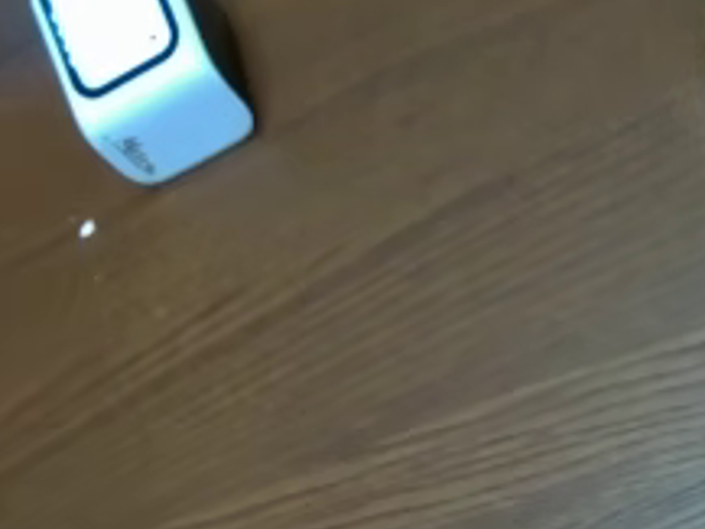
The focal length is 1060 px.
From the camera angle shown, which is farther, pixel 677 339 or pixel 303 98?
pixel 303 98

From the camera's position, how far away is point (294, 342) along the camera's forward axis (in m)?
0.584

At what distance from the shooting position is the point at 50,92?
29.83 inches

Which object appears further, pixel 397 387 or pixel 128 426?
pixel 128 426

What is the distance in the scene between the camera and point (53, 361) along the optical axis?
2.171ft

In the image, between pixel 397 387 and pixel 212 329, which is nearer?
pixel 397 387

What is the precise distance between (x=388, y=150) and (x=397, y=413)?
0.155m

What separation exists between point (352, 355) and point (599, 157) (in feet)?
0.541

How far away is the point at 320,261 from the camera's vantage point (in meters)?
0.596

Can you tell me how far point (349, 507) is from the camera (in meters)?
0.528

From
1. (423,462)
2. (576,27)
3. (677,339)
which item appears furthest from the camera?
(576,27)

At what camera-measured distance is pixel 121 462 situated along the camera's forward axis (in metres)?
0.608

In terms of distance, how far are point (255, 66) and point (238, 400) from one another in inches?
8.47

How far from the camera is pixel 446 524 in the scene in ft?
1.638

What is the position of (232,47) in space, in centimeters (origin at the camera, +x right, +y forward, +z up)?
(-6.9, 67.5, 13.0)

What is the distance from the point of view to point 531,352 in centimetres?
51.3

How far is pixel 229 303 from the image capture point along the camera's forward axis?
61.5 centimetres

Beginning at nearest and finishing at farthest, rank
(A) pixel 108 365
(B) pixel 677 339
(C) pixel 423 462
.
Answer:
1. (B) pixel 677 339
2. (C) pixel 423 462
3. (A) pixel 108 365

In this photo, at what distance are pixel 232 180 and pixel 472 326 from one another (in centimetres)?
19.2

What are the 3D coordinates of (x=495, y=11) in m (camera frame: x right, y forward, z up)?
(0.082, 0.606, 0.141)

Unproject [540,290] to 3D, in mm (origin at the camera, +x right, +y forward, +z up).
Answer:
(95, 525, -13)

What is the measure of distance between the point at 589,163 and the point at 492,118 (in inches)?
2.60

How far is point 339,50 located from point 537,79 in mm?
132
